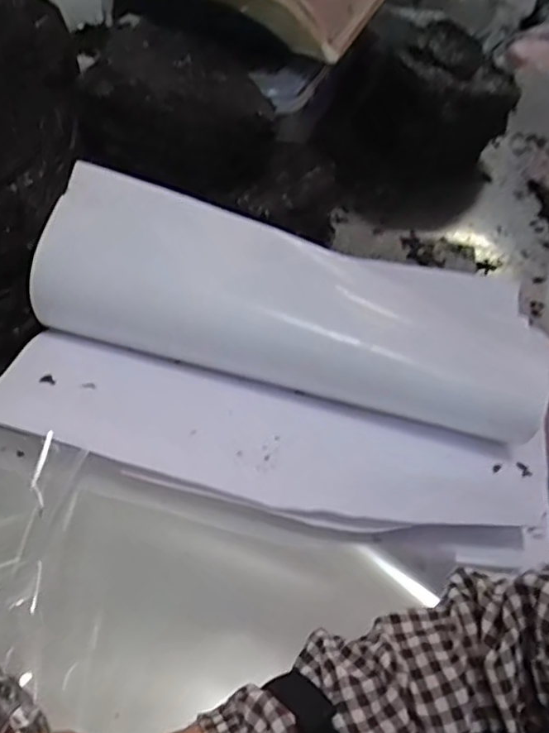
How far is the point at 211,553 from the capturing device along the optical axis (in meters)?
0.542

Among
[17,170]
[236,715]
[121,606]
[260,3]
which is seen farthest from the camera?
[260,3]

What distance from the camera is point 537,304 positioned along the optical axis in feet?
2.791

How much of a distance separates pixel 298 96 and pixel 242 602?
27.03 inches

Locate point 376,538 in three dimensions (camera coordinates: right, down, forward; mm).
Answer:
(86, 147, 538)

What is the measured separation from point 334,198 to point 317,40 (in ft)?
0.729

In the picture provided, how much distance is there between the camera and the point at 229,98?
0.694 metres

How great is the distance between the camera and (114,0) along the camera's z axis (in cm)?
89.5

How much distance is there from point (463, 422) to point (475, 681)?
0.323 meters

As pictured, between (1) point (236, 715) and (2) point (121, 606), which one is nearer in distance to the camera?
(1) point (236, 715)

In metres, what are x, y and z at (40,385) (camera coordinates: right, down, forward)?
(-0.232, 0.019, 0.613)

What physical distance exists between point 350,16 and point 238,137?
1.167ft

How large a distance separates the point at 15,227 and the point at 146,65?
0.802 ft

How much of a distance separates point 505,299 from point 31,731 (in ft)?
2.256

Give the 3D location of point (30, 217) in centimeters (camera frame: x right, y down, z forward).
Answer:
(-24.0, -14.6, 62.0)

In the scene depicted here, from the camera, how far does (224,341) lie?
0.652 m

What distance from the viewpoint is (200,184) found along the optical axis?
27.57 inches

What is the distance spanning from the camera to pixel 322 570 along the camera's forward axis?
528mm

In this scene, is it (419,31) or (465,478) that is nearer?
(465,478)

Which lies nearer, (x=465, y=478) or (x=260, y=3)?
(x=465, y=478)

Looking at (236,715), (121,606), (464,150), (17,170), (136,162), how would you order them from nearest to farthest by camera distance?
(236,715), (121,606), (17,170), (136,162), (464,150)

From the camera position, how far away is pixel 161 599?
0.530 m

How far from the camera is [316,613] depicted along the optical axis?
51.7 centimetres
